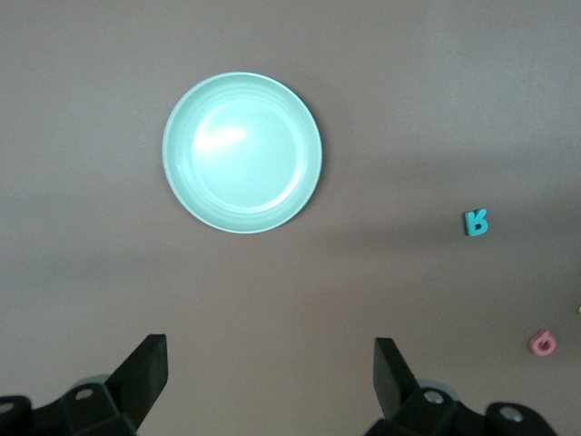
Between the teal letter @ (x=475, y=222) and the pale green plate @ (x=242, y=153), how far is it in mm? About 327 mm
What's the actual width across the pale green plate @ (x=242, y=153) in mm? About 199 mm
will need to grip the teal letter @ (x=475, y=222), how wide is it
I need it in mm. About 29 mm
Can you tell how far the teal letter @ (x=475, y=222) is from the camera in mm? About 478 mm
